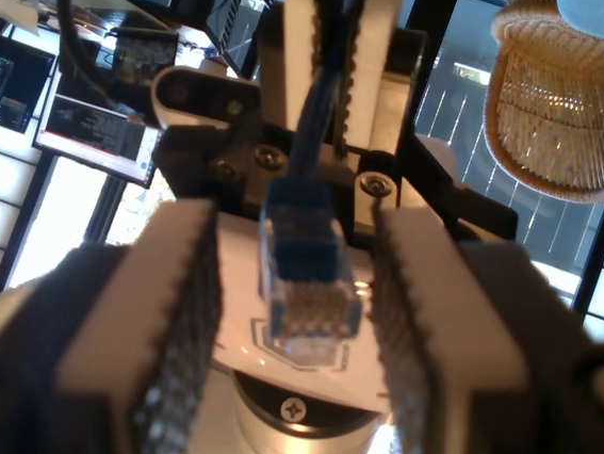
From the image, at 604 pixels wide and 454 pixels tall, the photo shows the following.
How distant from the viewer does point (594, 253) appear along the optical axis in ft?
7.187

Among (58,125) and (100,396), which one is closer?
(100,396)

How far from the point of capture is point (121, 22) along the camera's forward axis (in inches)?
70.13

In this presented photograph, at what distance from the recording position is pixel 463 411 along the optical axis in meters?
0.070

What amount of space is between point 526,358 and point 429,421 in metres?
0.013

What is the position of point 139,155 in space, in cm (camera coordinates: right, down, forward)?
(-52.9, -23.3, 211.2)

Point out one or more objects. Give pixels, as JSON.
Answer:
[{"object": "clear plug", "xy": [310, 271]}]

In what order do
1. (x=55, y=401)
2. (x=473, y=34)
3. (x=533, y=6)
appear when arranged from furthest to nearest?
1. (x=473, y=34)
2. (x=533, y=6)
3. (x=55, y=401)

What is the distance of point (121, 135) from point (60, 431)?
214.3 centimetres

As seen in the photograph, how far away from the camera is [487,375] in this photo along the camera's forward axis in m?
0.072

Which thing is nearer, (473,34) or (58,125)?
(58,125)

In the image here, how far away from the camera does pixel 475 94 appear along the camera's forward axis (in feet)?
8.396

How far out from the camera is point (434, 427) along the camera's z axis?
0.232 ft

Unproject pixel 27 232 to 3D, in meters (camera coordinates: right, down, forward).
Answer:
(-0.950, 0.020, 2.265)

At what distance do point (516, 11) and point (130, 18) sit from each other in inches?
42.44

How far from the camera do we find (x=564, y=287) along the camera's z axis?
94.20 inches

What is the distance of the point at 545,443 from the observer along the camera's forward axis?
0.225 feet

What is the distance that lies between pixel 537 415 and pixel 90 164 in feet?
7.164
